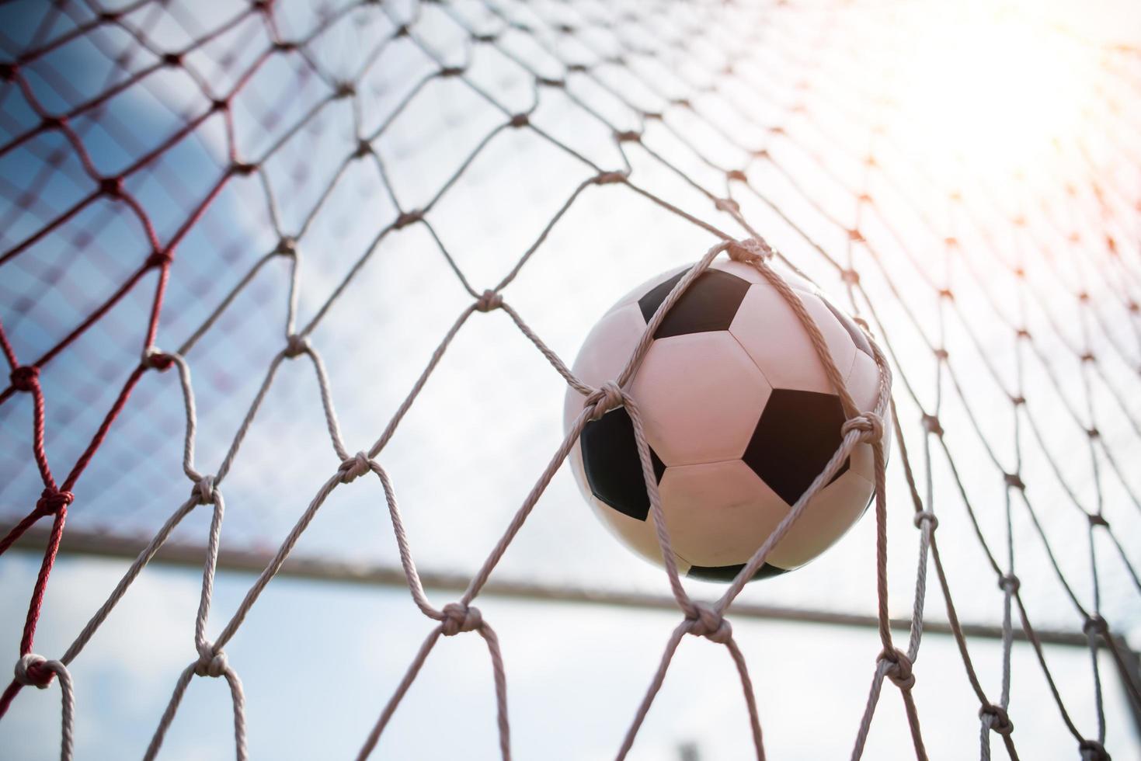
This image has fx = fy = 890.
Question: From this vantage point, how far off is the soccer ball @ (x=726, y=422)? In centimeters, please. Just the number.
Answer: 59.0

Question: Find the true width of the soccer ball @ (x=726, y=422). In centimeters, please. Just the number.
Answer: 21.5

